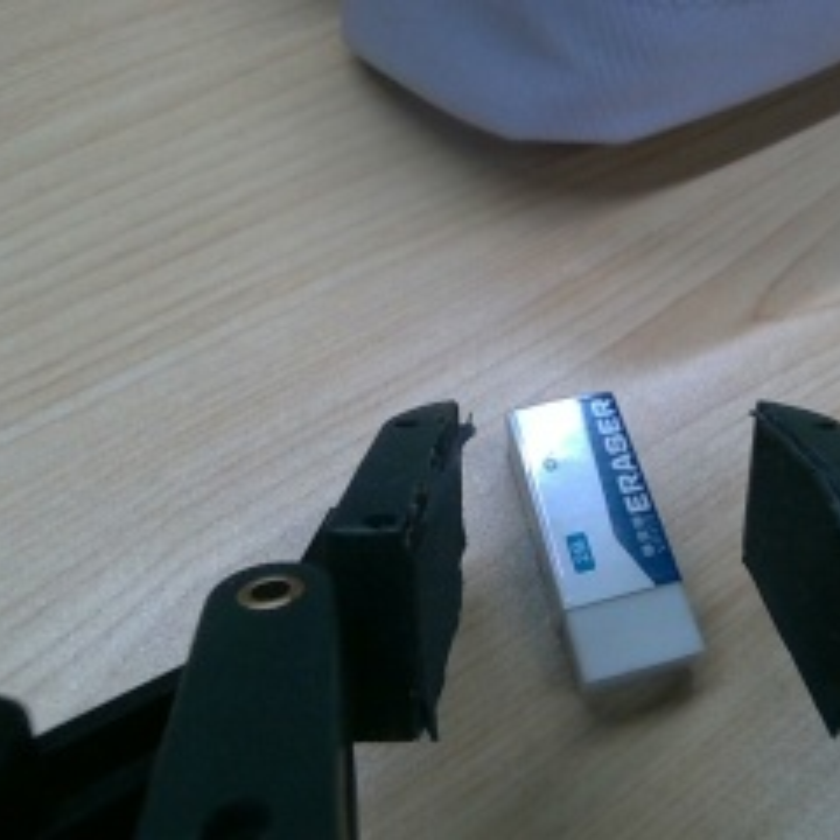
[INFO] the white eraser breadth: 0.7 inches
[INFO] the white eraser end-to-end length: 1.7 inches
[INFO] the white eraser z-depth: 4.3 inches
